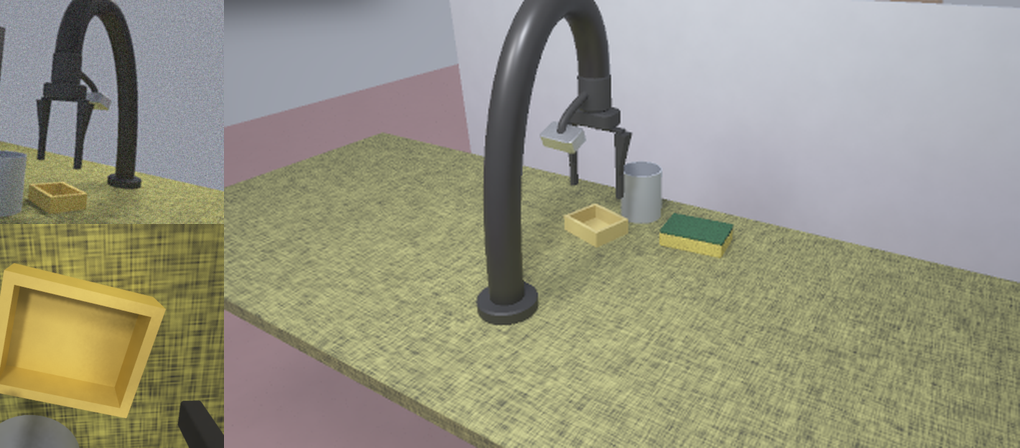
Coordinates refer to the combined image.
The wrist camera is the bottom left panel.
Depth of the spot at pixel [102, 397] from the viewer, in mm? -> It's roughly 200 millimeters from the lens.
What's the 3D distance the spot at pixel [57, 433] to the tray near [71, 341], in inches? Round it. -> About 3 inches.
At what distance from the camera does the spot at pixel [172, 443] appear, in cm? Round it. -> That's 25 centimeters.
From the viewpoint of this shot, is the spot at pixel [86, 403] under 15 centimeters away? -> No
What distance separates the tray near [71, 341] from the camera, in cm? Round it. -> 20 centimeters.
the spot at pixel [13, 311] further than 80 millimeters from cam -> Yes
